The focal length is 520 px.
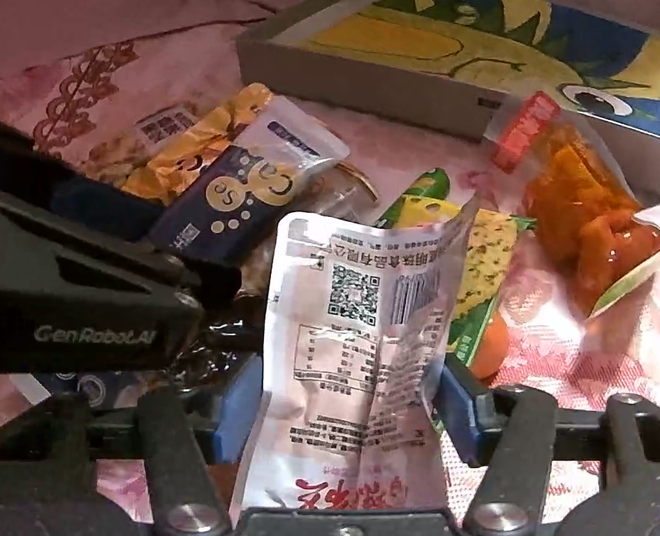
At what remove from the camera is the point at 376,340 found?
15.0 cm

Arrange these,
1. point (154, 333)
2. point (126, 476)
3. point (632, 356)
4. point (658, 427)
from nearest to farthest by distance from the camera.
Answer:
point (658, 427), point (154, 333), point (126, 476), point (632, 356)

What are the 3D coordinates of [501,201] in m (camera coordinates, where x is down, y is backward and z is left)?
(-0.035, -0.264, -0.090)

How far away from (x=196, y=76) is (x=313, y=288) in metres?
0.266

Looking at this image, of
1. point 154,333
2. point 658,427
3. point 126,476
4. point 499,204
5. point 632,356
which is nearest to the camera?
point 658,427

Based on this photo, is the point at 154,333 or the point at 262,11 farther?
the point at 262,11

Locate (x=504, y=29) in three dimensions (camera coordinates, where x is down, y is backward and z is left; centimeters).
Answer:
(-22.0, -43.0, -16.1)

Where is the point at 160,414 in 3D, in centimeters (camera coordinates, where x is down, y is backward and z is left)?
(2.6, -8.6, 3.0)

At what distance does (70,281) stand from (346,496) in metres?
0.090

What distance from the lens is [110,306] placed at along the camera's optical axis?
0.328 feet

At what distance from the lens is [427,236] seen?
15.3 cm

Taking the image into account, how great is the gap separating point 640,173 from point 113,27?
1.434 feet

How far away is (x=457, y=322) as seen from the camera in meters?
0.194

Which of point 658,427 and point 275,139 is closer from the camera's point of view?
point 658,427

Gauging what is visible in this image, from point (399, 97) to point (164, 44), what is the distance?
0.225 meters

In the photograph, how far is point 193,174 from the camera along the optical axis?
0.765 ft

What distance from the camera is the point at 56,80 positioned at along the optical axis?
1.181 feet

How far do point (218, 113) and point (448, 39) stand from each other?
249 millimetres

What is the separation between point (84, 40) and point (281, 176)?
312mm

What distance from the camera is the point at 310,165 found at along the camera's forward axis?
0.227 meters

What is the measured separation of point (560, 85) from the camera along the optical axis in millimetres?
351

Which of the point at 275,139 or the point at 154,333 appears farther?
the point at 275,139

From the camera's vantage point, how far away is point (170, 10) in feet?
1.444
